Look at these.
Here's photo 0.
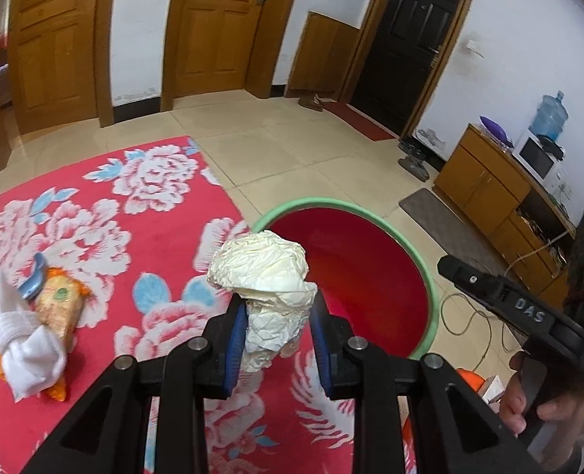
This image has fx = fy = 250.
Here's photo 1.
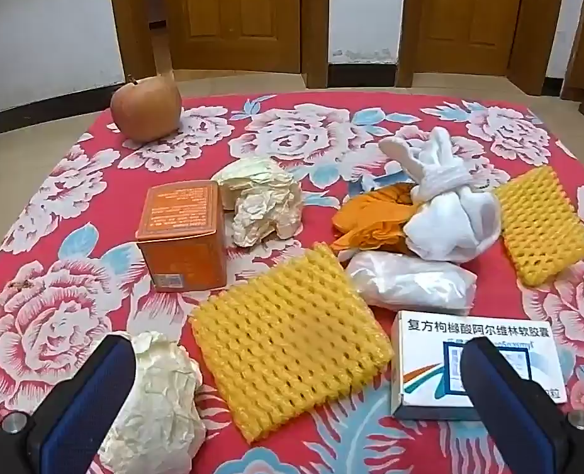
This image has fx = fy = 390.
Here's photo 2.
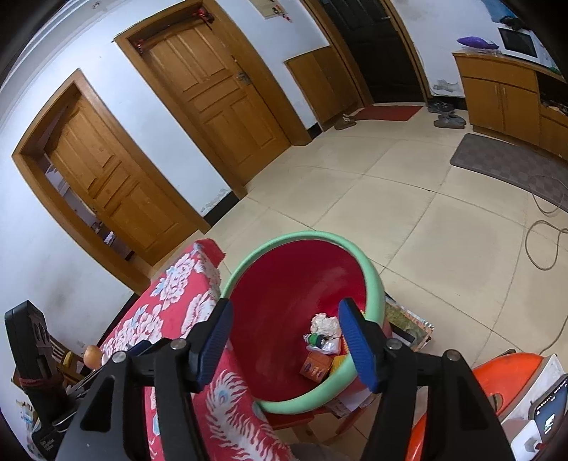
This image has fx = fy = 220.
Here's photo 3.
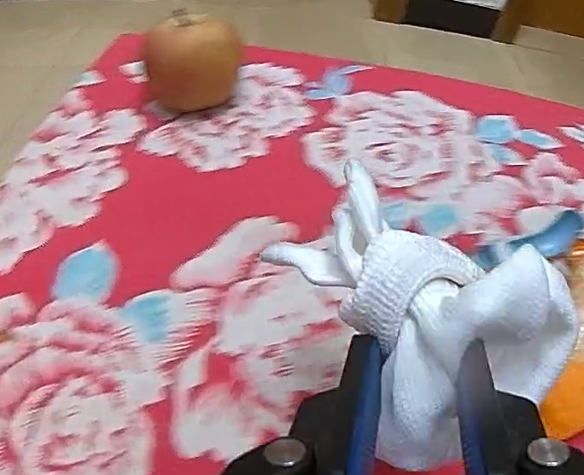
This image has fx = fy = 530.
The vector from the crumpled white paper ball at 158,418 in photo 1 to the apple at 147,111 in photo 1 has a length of 0.29 m.
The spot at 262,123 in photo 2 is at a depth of 2.00 m.
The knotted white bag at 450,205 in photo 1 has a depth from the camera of 0.19 m.
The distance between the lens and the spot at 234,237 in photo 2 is 1.57 m.
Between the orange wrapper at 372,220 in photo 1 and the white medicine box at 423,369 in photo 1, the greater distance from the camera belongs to the orange wrapper.
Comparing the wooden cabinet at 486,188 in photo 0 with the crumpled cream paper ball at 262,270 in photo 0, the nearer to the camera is the crumpled cream paper ball.
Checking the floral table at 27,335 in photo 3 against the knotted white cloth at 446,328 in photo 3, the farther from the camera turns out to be the floral table.
